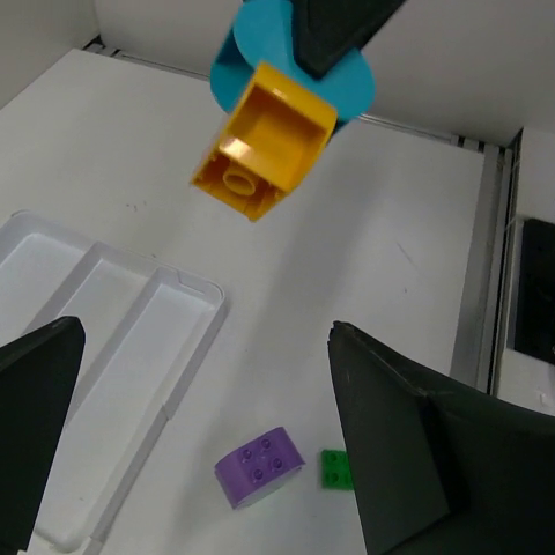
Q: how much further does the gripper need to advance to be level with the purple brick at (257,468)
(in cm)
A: 2.1 centimeters
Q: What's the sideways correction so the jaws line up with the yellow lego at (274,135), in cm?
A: 2.4 centimeters to the right
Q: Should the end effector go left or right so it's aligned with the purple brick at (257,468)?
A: right
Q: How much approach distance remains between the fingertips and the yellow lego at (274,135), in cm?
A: 5.7 centimeters
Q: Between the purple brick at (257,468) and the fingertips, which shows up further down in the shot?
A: the purple brick at (257,468)
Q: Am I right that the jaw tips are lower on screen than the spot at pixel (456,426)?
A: no
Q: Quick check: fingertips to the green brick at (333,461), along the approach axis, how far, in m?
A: 0.047 meters
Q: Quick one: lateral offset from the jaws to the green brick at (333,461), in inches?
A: 4.1 inches to the right
